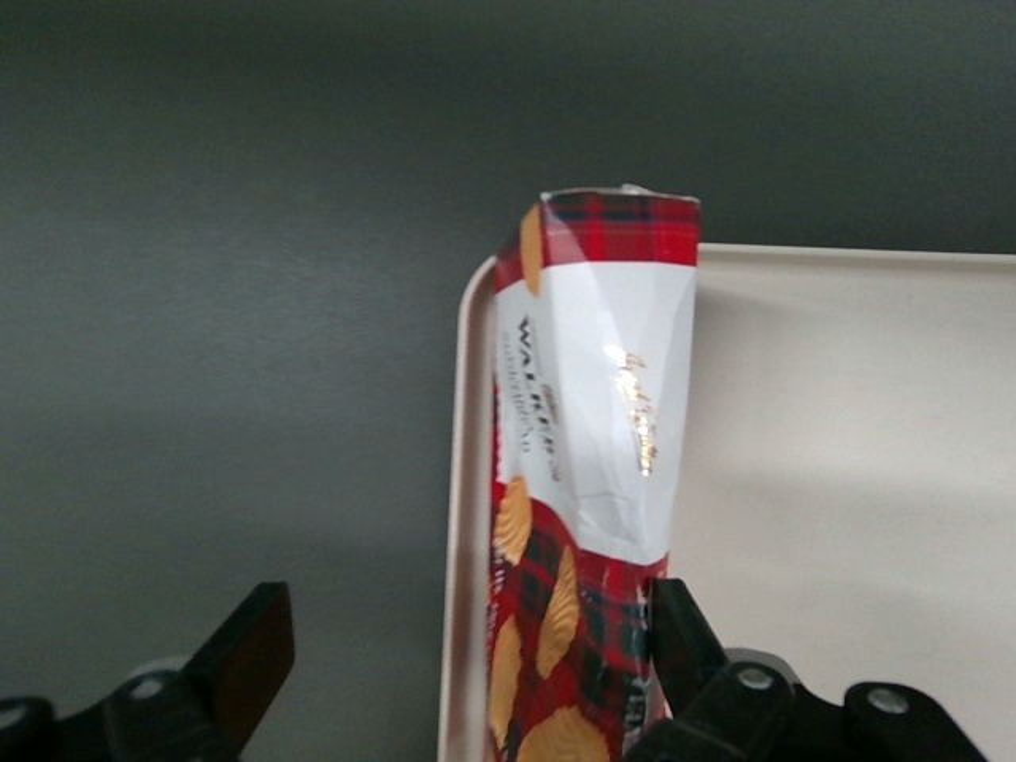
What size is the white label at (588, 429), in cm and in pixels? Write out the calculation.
Real size ≈ 6.8 cm
Opposite edges: (583, 547), (597, 263)
Size in pixels = sqrt((597 - 583)^2 + (547 - 263)^2) = 284 px
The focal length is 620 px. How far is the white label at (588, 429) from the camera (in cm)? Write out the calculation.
Distance = focal length * real size / size in pixels = 620 * 6.8 / 284 = 14.8 cm
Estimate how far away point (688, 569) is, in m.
0.260
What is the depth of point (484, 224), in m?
0.268
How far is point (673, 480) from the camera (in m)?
0.143
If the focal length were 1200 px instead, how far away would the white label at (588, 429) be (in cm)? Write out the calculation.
Distance = focal length * real size / size in pixels = 1200 * 6.8 / 284 = 28.7 cm
